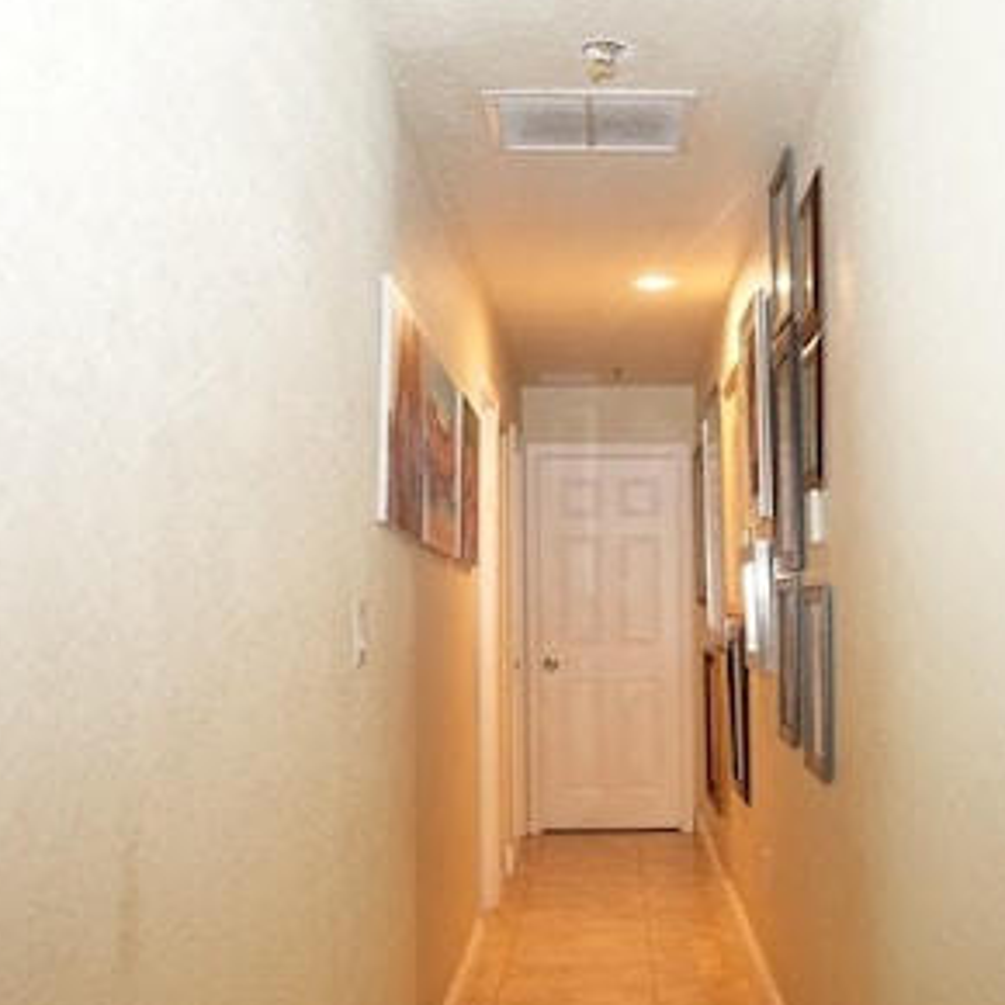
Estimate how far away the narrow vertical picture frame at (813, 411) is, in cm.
284.4
